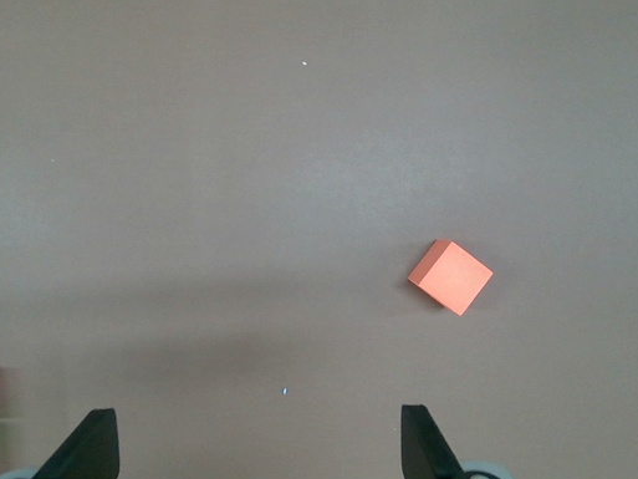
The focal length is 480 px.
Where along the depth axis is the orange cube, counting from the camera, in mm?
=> 544
